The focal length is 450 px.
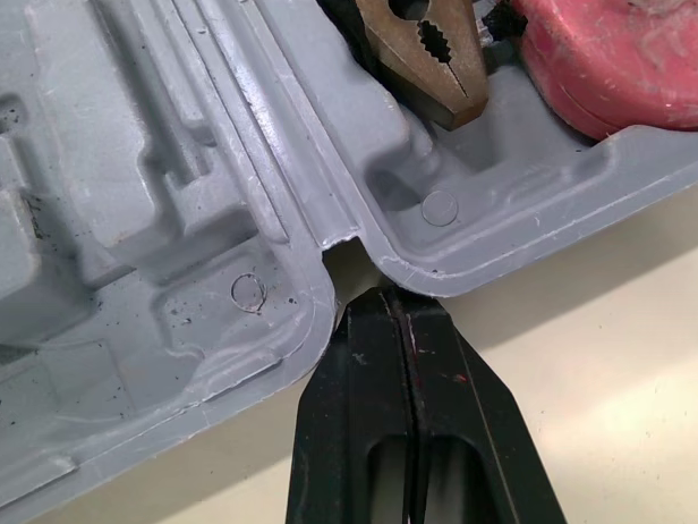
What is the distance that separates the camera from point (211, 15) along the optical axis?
3.75 inches

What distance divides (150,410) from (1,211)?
0.05 metres

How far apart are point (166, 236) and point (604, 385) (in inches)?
3.97

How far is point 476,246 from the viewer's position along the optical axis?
0.09 m

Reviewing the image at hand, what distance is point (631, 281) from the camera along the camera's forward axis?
96 millimetres

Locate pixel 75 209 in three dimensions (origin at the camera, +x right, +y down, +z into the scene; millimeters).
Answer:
(-63, -12, 102)

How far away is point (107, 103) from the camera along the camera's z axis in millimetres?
97

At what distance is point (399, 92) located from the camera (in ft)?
0.33

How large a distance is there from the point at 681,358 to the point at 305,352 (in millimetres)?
85

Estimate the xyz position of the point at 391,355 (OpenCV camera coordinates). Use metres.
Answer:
(0.006, 0.014, 0.068)

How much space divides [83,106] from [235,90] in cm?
3.6

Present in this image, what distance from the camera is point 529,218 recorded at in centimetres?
8.6

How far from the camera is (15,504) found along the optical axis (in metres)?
0.08

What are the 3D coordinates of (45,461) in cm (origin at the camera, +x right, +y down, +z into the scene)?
(-6.1, 4.0, 8.7)

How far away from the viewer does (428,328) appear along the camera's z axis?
7.5cm

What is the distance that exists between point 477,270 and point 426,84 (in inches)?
1.58

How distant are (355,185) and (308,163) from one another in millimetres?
10

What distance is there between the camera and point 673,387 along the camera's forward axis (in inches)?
3.82
